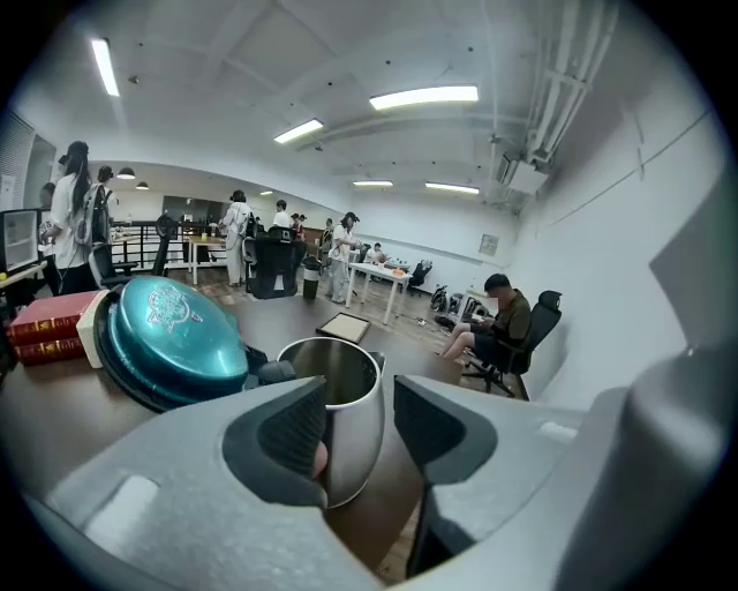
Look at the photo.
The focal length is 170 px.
<question>The point at (456, 159): how much farther than the point at (386, 418)?
[A] 2.7 m
[B] 10.0 m
[C] 1.4 m
[D] 5.2 m</question>
<answer>[A]</answer>
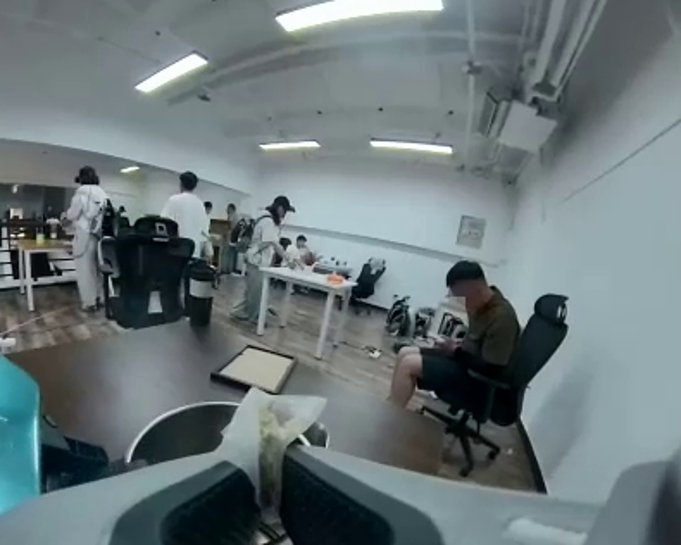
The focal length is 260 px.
<question>The point at (366, 295): how much farther than the point at (162, 256)?
[A] 6.5 m
[B] 3.8 m</question>
<answer>[B]</answer>
